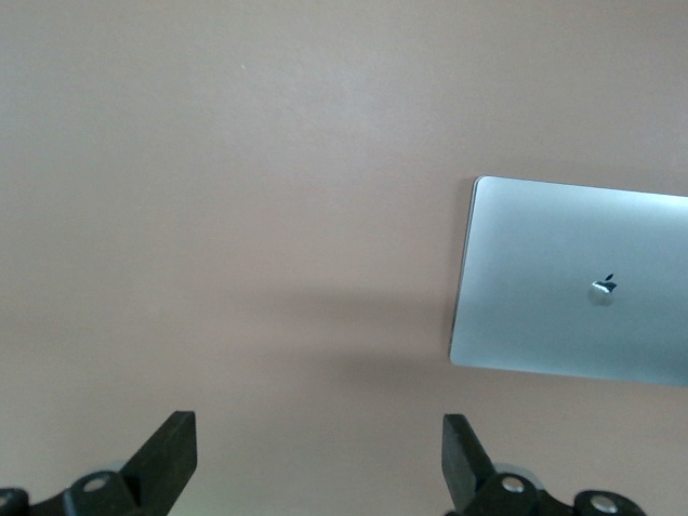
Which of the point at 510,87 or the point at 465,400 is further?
the point at 465,400

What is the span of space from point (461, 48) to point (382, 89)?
8.8cm

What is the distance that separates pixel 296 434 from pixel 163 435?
1.282 ft

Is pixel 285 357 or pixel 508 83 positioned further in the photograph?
pixel 285 357

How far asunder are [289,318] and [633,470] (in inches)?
17.52

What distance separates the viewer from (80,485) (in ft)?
0.336

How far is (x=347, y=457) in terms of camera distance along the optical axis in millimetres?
492

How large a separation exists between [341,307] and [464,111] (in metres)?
0.243

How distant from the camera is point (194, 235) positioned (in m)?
0.454

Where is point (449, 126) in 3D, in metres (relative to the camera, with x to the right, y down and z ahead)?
(0.108, -0.135, 0.430)

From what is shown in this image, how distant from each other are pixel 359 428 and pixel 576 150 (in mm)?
386

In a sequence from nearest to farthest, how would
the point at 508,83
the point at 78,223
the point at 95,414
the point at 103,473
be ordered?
1. the point at 103,473
2. the point at 508,83
3. the point at 78,223
4. the point at 95,414

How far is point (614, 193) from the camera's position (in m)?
0.433

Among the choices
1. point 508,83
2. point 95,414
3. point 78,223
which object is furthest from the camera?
point 95,414

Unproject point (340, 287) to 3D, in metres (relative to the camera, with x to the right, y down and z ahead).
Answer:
(-0.004, 0.032, 0.460)

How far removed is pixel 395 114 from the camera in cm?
42.9

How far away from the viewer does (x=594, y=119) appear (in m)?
0.426

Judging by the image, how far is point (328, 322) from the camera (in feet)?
1.532

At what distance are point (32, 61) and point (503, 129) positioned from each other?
48.5 cm

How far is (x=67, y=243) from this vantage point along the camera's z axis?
18.05 inches

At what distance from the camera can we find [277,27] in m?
0.418

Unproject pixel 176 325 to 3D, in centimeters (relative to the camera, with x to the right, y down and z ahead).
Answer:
(-18.8, 7.6, 47.1)

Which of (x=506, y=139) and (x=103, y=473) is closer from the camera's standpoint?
(x=103, y=473)
